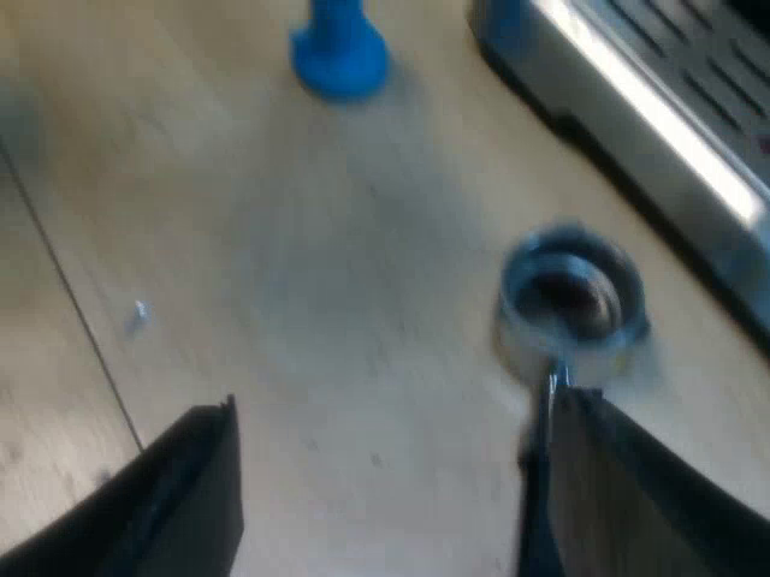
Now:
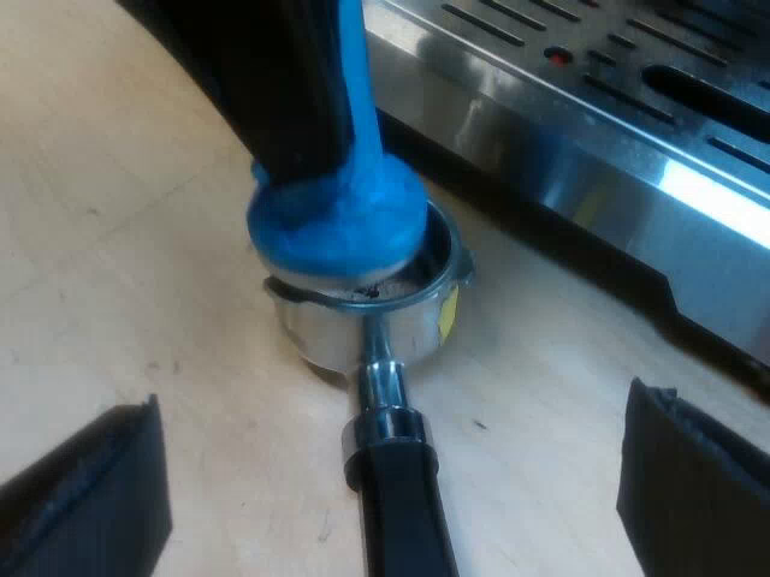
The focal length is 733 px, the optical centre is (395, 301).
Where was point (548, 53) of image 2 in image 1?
[764, 148]
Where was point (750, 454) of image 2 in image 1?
on the gripper
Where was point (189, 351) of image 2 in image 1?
[424, 325]
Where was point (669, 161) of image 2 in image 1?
out of view
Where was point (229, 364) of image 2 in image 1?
[449, 342]
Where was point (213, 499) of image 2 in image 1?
[425, 437]
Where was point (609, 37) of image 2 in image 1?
out of view
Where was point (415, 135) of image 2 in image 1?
[632, 182]
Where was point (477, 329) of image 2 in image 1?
[638, 358]
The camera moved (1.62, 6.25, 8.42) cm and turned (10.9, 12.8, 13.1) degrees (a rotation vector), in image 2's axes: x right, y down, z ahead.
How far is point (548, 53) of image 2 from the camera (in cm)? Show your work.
Same point in image 1: (764, 148)
Lens distortion: small
Without the rotation = (764, 148) rotated by (-10.9, -12.8, -13.1) degrees = (547, 241)
Parallax in y = 241 - 53 = 188 px
Pixels from centre = 241 - 301 = -60 px
Depth = (focal length × move down - pixels from centre × move ahead) / parallax = (733 × 6.25 - (-60) × 8.42) / 188 = (4581.25 - (-505.2)) / 188 = 5086.45 / 188 = 27.1 cm
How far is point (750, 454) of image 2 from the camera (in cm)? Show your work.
Same point in image 1: it moves with the camera, so can't triangulate
Depth ≈ 8.4 cm
